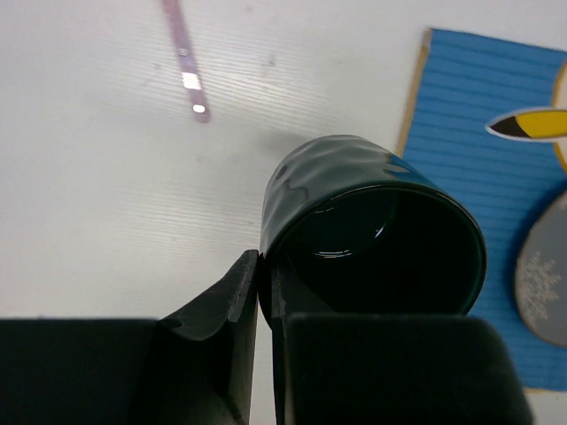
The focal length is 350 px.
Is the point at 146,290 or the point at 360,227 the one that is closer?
the point at 360,227

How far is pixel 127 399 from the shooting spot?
1.43 inches

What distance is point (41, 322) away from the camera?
0.03 meters

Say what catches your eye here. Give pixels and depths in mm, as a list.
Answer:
- pink knife (186, 65): 285 mm

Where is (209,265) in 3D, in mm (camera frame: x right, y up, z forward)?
(-69, -46, 340)

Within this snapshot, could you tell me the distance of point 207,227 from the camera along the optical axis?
329 mm

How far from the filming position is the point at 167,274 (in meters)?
0.34

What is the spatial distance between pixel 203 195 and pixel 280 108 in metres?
0.10

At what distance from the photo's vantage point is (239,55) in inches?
11.38

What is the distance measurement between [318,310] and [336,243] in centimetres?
12.5

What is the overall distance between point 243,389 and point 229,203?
22.5 centimetres

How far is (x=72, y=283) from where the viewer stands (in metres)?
0.33

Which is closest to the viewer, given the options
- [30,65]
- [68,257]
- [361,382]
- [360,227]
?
[361,382]

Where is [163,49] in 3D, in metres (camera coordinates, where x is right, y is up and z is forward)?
(-0.095, 0.139, 0.281)

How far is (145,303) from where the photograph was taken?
0.34m

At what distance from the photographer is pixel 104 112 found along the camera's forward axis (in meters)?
0.29

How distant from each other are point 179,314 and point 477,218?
0.36 m

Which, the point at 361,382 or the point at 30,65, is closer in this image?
the point at 361,382
